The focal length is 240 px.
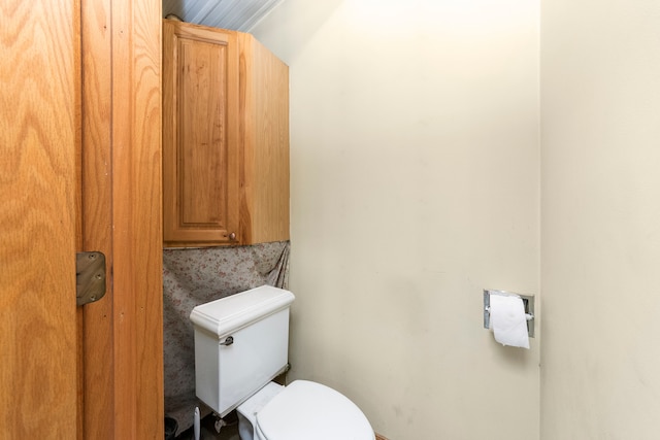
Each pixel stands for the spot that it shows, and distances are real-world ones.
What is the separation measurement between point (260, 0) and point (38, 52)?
1453 millimetres

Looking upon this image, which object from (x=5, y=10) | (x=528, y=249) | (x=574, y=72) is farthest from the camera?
(x=528, y=249)

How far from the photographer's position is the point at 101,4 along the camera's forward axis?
41 cm

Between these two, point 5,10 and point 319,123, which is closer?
point 5,10

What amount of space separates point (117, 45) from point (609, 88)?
0.89m

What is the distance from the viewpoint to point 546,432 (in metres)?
0.74

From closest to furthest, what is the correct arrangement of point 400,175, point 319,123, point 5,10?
point 5,10, point 400,175, point 319,123

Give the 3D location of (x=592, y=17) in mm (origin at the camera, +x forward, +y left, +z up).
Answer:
(497, -548, 424)

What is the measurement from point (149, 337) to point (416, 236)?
917 mm

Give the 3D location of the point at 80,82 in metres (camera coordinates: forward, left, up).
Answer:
(0.38, 0.40, 0.22)

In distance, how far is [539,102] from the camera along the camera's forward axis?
0.79 m

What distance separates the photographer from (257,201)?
1182 millimetres

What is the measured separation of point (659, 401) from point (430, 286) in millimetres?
667

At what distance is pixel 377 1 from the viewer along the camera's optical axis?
1.08m

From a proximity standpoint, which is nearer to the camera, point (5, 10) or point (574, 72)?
point (5, 10)

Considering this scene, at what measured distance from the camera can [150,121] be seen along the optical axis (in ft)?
1.58

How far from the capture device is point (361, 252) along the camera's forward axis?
1150mm

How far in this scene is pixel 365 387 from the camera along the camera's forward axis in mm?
1136

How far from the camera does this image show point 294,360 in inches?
54.8

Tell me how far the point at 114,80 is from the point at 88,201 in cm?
22

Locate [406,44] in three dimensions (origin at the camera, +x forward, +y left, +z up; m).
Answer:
(1.02, -0.33, 0.75)

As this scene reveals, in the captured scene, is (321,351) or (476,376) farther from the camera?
(321,351)

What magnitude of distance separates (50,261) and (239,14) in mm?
1732
